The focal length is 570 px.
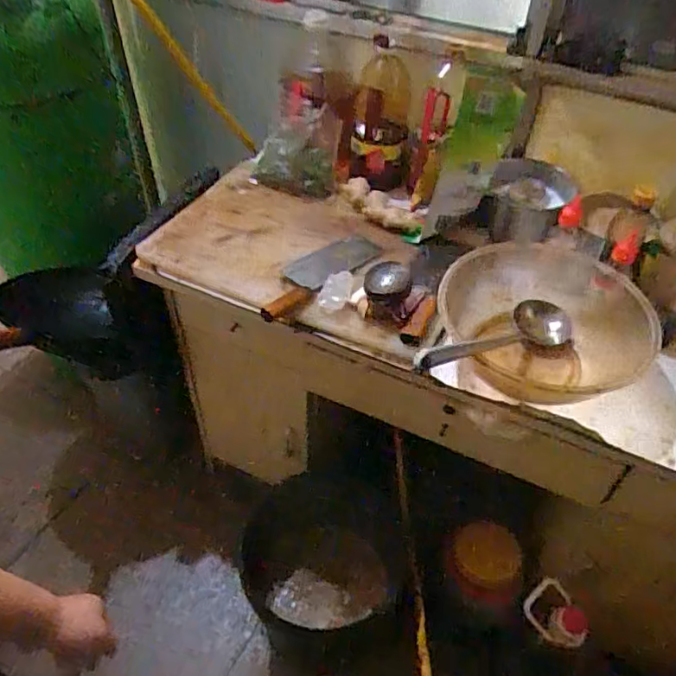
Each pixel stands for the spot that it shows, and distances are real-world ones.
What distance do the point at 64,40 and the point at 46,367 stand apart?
3.128ft

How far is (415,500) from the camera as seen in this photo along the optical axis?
1235 millimetres

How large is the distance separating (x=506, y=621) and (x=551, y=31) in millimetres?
1134

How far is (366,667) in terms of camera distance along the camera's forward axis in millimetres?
1247

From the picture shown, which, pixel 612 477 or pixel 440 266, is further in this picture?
pixel 440 266

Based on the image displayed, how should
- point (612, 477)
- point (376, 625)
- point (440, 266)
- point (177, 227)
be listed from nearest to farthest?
1. point (612, 477)
2. point (440, 266)
3. point (177, 227)
4. point (376, 625)

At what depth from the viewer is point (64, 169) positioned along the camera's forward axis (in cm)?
137.2

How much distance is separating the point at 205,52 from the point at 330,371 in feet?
2.498

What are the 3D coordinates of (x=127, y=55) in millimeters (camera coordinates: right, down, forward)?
(-506, -679, 1360)

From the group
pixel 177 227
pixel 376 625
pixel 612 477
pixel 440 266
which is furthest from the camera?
pixel 376 625

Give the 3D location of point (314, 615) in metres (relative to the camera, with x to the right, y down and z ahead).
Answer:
(-0.052, 0.603, 1.229)

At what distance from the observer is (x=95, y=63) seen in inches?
50.89

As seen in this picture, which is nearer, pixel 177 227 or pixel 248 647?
pixel 177 227

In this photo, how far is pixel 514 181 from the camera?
114.7cm

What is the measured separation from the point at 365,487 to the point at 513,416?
0.563 metres

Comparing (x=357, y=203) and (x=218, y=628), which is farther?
(x=218, y=628)

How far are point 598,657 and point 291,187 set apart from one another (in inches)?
46.16

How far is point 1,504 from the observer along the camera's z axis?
1.540 meters

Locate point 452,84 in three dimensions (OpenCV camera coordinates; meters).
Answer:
(0.203, -0.450, 1.002)

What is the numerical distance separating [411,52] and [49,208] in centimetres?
92.6

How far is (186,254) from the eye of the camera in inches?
38.29

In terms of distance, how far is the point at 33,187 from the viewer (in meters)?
1.355

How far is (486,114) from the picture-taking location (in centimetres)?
96.2
